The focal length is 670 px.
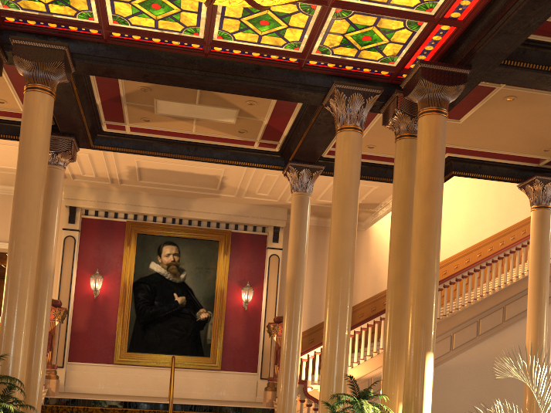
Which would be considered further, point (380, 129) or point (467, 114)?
point (380, 129)

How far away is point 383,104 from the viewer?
9.64 m

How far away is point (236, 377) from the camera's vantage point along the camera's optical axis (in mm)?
15946

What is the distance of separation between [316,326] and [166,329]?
3.77 metres

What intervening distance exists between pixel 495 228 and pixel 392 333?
10.7 metres

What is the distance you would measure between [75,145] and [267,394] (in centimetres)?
563

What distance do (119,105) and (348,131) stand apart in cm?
400

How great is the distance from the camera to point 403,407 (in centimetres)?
763

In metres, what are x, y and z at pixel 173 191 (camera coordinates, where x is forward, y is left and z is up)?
(16.03, 2.37, 0.31)

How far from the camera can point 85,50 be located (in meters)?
9.03

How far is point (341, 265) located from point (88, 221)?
9.36 metres

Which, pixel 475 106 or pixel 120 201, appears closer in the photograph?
pixel 475 106

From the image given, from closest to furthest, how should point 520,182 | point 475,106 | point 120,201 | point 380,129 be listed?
point 475,106
point 380,129
point 520,182
point 120,201

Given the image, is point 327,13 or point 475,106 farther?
point 475,106

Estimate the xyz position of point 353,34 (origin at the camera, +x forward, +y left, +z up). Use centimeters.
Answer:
(853, -91, 201)

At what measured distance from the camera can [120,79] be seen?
9447 mm

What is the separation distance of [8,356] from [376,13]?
5.69m

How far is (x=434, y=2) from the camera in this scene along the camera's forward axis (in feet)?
25.6

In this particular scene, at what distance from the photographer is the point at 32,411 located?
10.5 m

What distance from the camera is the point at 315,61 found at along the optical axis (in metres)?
9.11

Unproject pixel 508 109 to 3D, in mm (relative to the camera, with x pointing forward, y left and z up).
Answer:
(10275, -3426, 1404)

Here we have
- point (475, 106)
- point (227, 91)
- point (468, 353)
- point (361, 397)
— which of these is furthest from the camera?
point (468, 353)

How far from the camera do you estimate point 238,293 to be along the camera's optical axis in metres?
16.5
